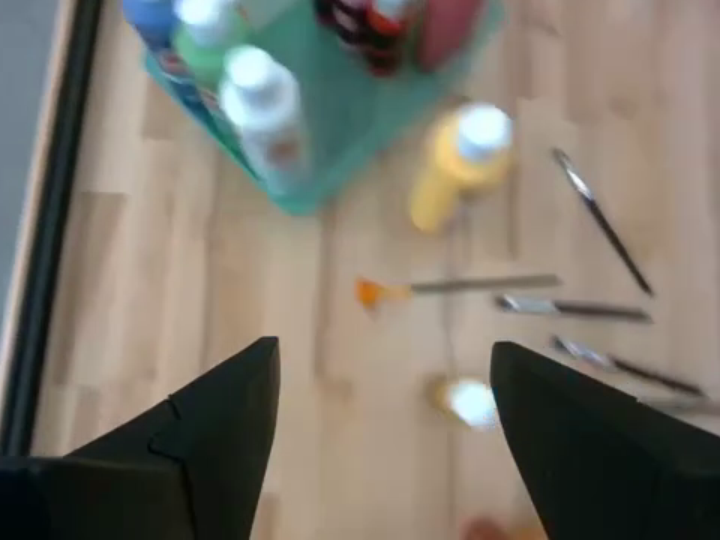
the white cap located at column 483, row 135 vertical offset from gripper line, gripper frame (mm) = up 36
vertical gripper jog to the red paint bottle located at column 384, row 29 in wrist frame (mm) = up 109
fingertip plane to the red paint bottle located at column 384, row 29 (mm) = 341
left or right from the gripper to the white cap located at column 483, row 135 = right
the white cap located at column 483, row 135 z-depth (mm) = 276
